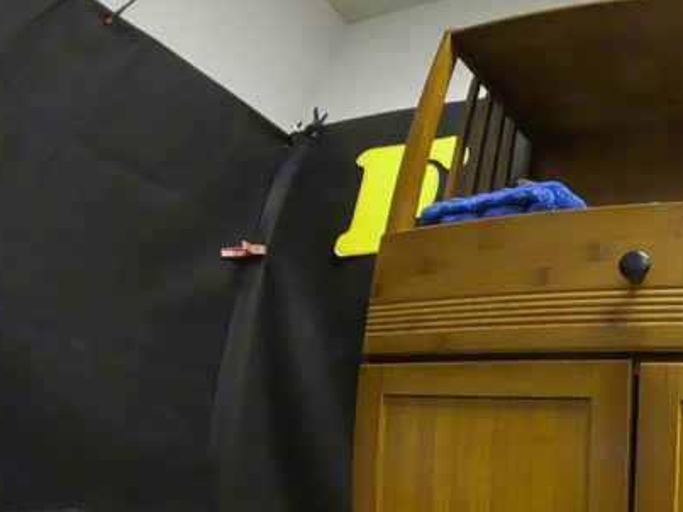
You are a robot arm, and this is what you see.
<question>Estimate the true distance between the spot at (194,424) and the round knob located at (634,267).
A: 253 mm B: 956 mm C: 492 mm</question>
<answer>B: 956 mm</answer>
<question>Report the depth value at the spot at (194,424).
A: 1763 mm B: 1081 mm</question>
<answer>B: 1081 mm</answer>
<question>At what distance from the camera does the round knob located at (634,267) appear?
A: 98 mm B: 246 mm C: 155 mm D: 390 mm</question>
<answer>D: 390 mm</answer>
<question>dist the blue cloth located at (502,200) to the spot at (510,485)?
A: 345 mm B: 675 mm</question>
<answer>A: 345 mm</answer>
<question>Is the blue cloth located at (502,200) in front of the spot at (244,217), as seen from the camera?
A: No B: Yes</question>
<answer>B: Yes</answer>
